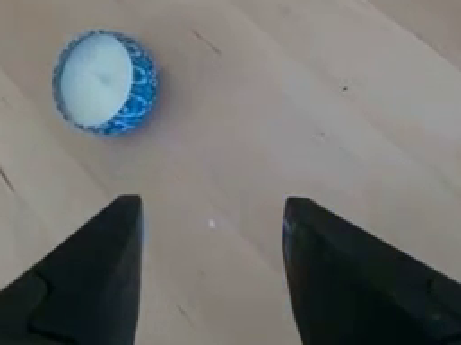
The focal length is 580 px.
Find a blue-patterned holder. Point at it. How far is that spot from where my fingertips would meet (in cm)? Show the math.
Where the fingertips would meet: at (220, 223), depth ≈ 10.9 cm
Blue-patterned holder: at (133, 115), depth ≈ 34.1 cm
Forward = object depth − fingertip depth = 34.1 − 10.9 = 23.2 cm
Right of the fingertips ≈ -2.8 cm
Down from the fingertips ≈ -2.3 cm
Total distance = √(forward² + right² + down²) = √(23.2² + (-2.8)² + (-2.3)²) = 23.5 cm
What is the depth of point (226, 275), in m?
0.331
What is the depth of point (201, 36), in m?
0.354
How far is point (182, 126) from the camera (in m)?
0.353
